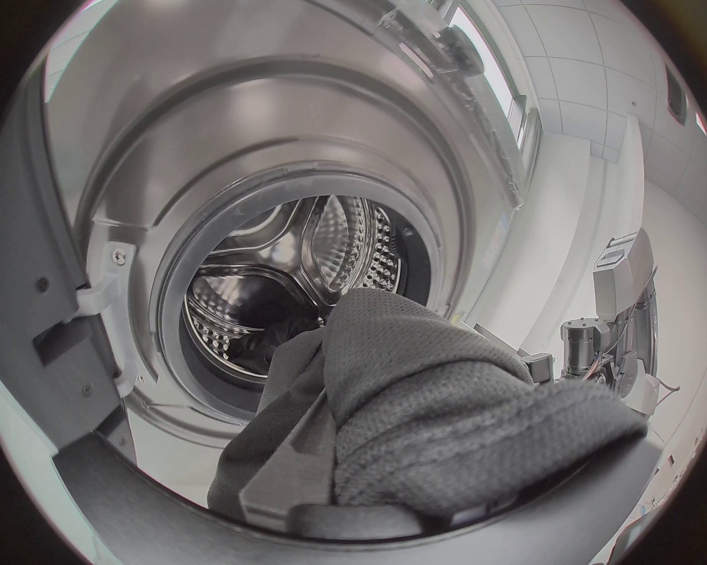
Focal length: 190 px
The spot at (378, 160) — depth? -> 0.134 meters.
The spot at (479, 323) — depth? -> 1.986 meters.
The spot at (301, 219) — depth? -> 0.392 meters.
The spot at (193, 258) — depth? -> 0.095 meters.
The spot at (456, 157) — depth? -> 0.159 meters.
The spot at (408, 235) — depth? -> 0.204 meters.
